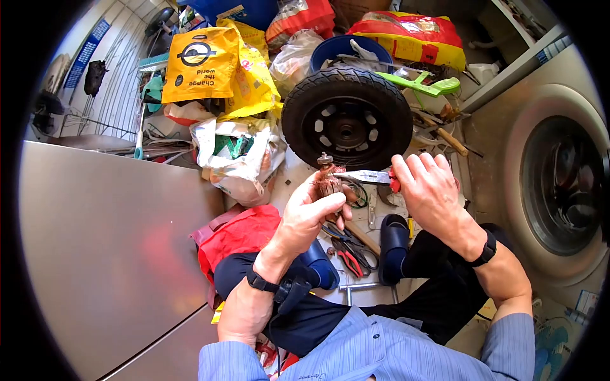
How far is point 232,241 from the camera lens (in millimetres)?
494

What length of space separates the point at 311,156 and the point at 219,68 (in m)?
0.452

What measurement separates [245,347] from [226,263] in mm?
178

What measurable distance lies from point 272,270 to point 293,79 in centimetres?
61.8

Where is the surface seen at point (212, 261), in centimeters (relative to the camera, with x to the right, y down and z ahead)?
(-24.9, 15.2, 39.5)

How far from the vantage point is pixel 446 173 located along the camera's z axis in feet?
0.802

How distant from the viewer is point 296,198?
0.894 ft

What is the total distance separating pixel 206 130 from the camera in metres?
0.572

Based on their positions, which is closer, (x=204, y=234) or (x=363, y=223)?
(x=204, y=234)

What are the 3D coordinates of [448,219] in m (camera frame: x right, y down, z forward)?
(0.192, 0.033, 0.239)

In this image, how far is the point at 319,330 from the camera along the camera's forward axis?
37.5cm

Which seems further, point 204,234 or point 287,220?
point 204,234

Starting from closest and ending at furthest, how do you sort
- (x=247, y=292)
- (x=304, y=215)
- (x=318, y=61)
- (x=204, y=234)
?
(x=304, y=215), (x=247, y=292), (x=204, y=234), (x=318, y=61)

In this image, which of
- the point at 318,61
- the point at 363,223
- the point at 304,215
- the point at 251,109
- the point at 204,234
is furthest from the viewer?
the point at 363,223

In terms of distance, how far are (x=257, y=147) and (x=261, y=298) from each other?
1.489ft

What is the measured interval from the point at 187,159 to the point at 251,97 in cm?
44.8

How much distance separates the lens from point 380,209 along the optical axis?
0.729 meters

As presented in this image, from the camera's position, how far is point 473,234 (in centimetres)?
22.6

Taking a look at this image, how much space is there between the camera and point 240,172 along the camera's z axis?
22.08 inches

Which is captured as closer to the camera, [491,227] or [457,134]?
[491,227]

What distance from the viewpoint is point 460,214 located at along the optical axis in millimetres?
236

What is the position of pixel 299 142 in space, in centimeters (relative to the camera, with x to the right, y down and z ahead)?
(-5.8, -17.0, 60.0)

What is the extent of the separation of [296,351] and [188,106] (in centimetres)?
83.3
